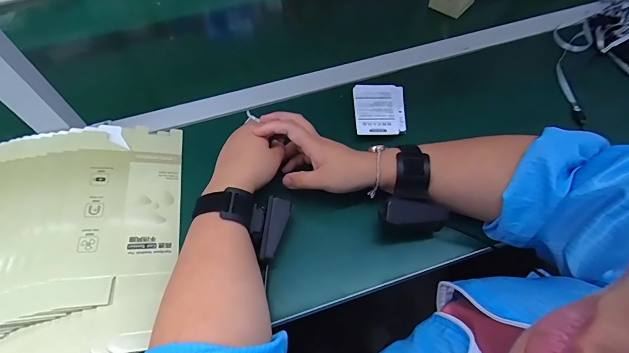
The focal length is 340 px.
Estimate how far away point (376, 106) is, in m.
0.481
